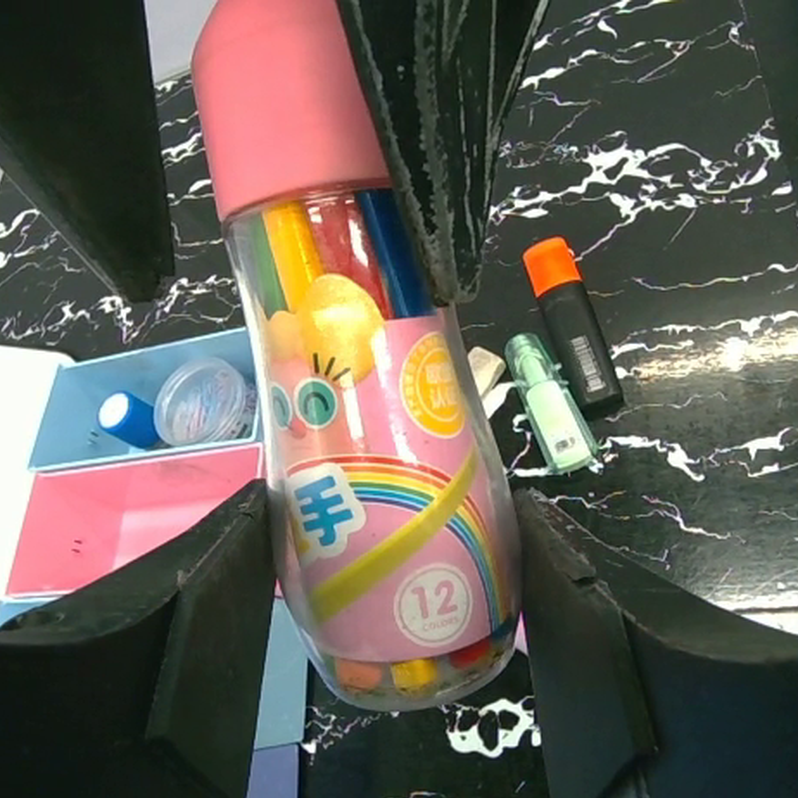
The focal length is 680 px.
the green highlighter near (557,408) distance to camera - 35.6 centimeters.
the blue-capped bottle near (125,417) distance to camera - 40.3 centimeters.
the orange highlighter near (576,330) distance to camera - 36.8 centimeters.
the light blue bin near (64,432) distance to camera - 43.3 centimeters.
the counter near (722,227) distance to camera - 37.3 centimeters.
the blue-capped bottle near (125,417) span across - 3.6 centimeters.
